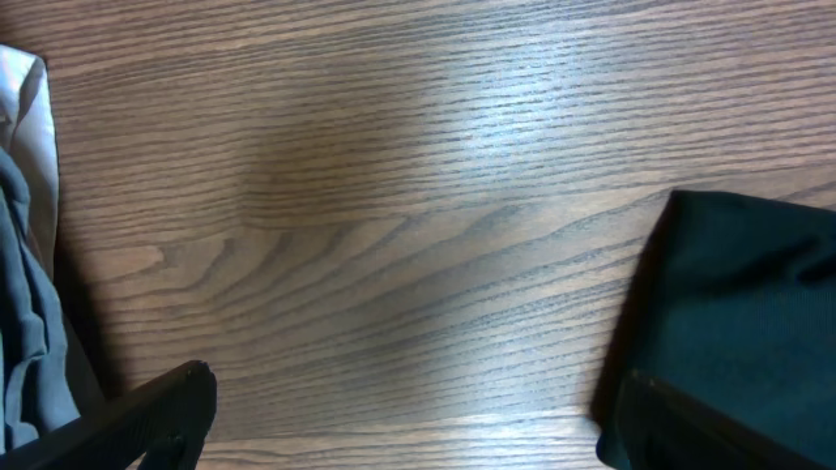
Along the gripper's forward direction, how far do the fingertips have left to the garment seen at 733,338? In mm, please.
~105 mm

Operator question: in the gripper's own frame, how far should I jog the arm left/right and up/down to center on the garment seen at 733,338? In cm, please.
Right 16.6 cm; down 7.4 cm

